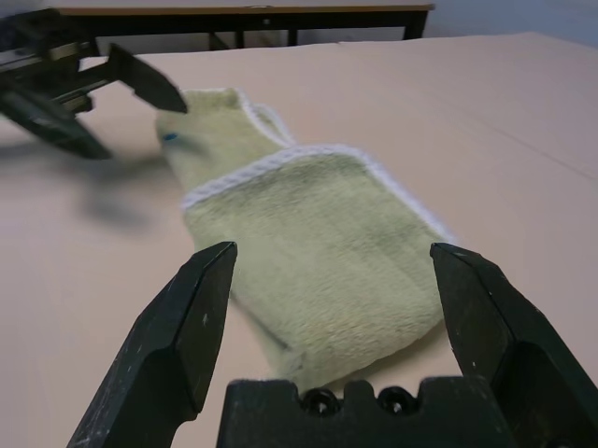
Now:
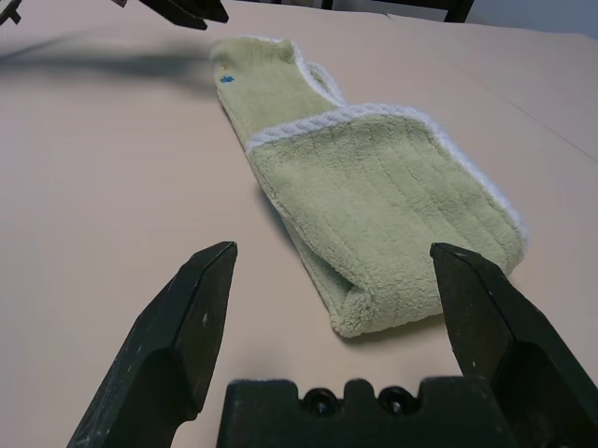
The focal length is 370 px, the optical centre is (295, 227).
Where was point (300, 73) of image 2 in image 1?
[247, 117]
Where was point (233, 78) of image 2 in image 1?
[176, 135]
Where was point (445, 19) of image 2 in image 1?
[403, 36]
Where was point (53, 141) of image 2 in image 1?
out of view
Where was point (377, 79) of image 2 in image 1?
[327, 110]
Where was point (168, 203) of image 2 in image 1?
[106, 277]
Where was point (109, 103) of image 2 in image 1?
[53, 179]
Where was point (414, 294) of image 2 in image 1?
[349, 344]
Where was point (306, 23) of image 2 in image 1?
[256, 65]
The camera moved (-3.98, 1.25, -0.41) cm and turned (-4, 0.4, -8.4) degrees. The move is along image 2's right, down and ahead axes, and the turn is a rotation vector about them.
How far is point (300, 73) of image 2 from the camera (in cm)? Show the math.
In image 1: (247, 117)
Lens distortion: small
Without the rotation = (247, 117) rotated by (4, -0.4, 8.4) degrees = (262, 82)
Shift in x = 262 − 300 = -38 px
Pixels from centre = 262 − 295 = -33 px
Depth = (focal length × move right − pixels from centre × move ahead) ÷ shift = (370 × (-3.98) − (-33) × (-0.41)) ÷ (-38) = (-1472.6 − 13.53) ÷ (-38) = -1486.13 ÷ (-38) = 39.1 cm
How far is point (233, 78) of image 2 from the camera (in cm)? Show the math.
In image 1: (176, 135)
Lens distortion: small
Without the rotation = (176, 135) rotated by (4, -0.4, 8.4) degrees = (188, 90)
Shift in x = 188 − 233 = -45 px
Pixels from centre = 188 − 295 = -107 px
Depth = (focal length × move right − pixels from centre × move ahead) ÷ shift = (370 × (-3.98) − (-107) × (-0.41)) ÷ (-45) = (-1472.6 − 43.87) ÷ (-45) = -1516.47 ÷ (-45) = 33.7 cm
